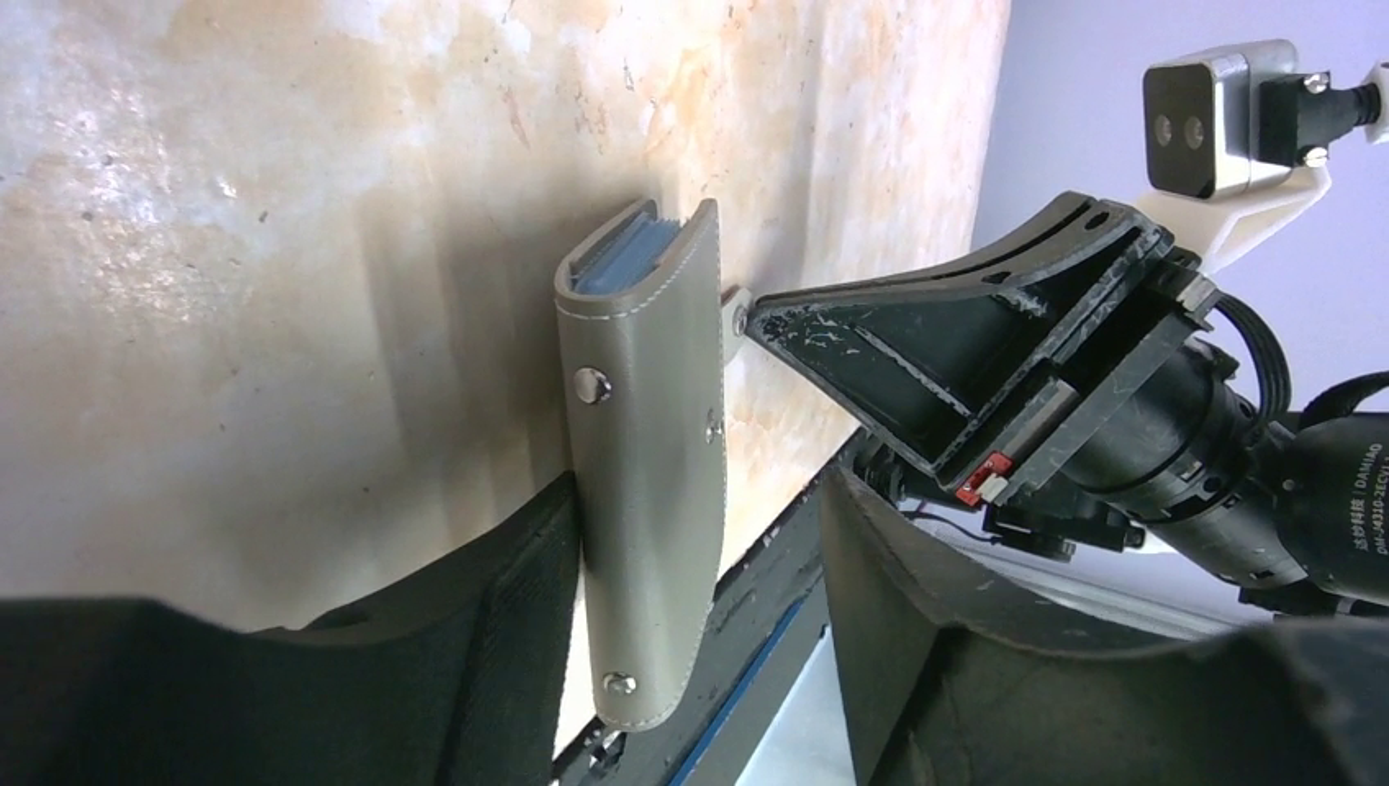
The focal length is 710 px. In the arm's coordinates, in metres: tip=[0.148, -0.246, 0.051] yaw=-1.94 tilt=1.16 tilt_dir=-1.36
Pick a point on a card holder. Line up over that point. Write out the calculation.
Card holder: at (639, 605)
Where the gripper would land: (677, 478)
Offset right in the picture ≈ -0.019 m
Offset up in the picture ≈ -0.020 m
Picture right, in the arm's axes = (cos(yaw), sin(yaw)) = (cos(-1.94), sin(-1.94)) = (-0.361, -0.933)
Picture up, in the arm's axes = (-sin(yaw), cos(yaw)) = (0.933, -0.361)
Move = offset right × picture right + offset up × picture up = -0.019 × (-0.361, -0.933) + (-0.020) × (0.933, -0.361) = (-0.012, 0.025) m
New position = tip + move = (0.148, -0.246) + (-0.012, 0.025) = (0.136, -0.221) m
Length of the move = √((-0.012)² + 0.025²) = 0.028 m
Lined up already (within 0.02 m)? 0.028 ≥ 0.02, so no
